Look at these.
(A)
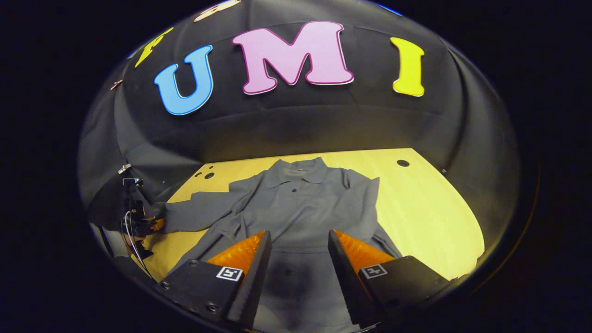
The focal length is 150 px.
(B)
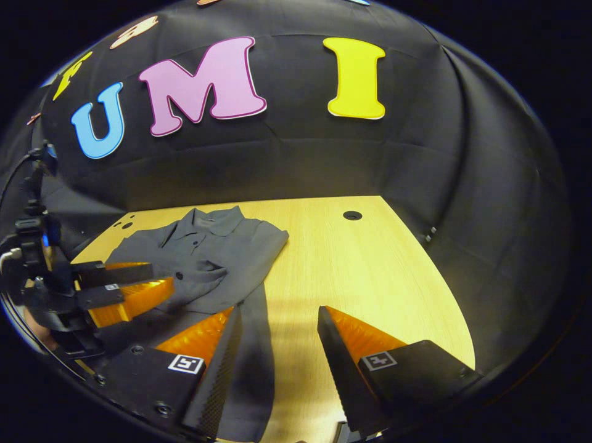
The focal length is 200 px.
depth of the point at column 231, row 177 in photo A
0.56 m
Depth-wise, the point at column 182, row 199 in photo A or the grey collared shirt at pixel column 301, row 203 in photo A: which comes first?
The grey collared shirt at pixel column 301, row 203 in photo A
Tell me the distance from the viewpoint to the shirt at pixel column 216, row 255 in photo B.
0.42 m
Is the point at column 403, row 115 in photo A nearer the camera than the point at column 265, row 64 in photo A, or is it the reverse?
The point at column 265, row 64 in photo A
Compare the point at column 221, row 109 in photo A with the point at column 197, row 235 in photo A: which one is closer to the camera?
The point at column 197, row 235 in photo A
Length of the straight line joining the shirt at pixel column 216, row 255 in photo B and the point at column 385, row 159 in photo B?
0.58 m
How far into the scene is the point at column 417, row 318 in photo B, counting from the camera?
0.24 m
